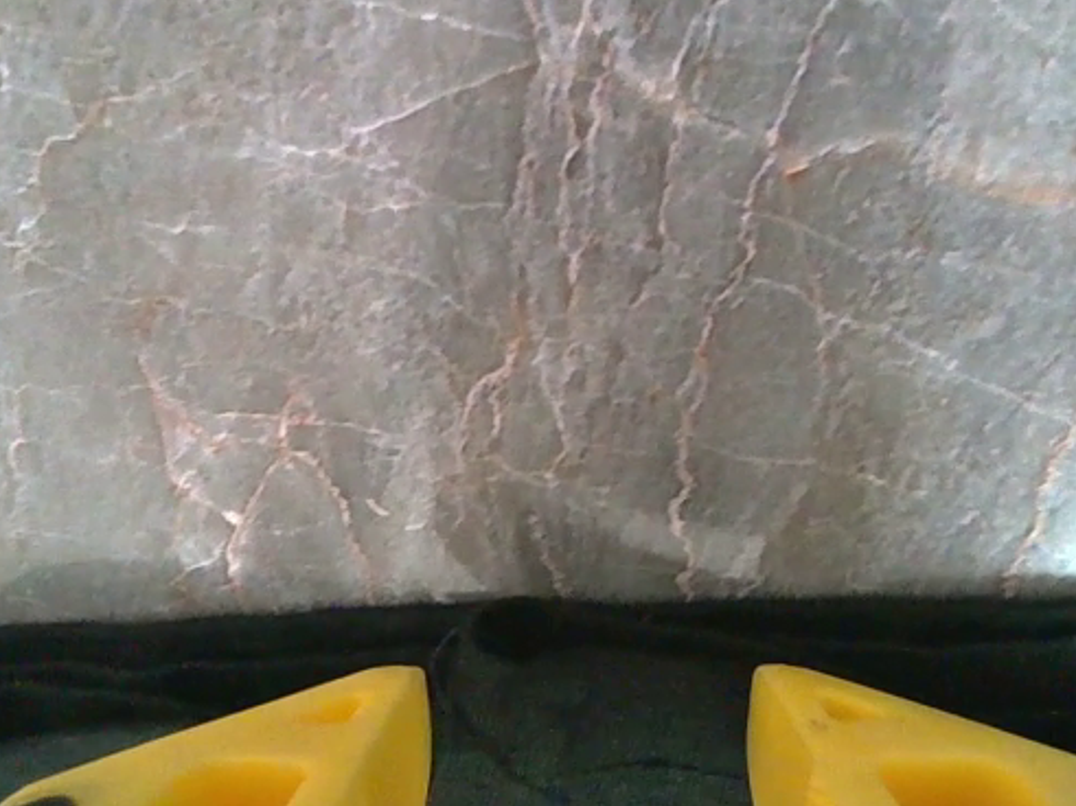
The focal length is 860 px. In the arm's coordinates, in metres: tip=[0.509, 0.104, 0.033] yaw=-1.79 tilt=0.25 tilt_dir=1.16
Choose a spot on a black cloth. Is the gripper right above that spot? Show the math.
Black cloth: at (588, 789)
Going straight down, the gripper lands at: (601, 665)
Error right in the picture ≈ 0.000 m
Error up in the picture ≈ -0.016 m
Picture right, in the arm's axes = (cos(yaw), sin(yaw)) = (cos(-1.79), sin(-1.79)) = (-0.217, -0.976)
Picture up, in the arm's axes = (-sin(yaw), cos(yaw)) = (0.976, -0.217)
Move = error right · picture right + error up · picture up = 0.000 · (-0.217, -0.976) + (-0.016) · (0.976, -0.217) = (-0.016, 0.003) m
Target = tip + move = (0.509, 0.104) + (-0.016, 0.003) = (0.493, 0.107) m
Length of the move = √((-0.016)² + 0.003²) = 0.016 m
Lined up (within 0.02 m)? 0.016 < 0.02, so yes
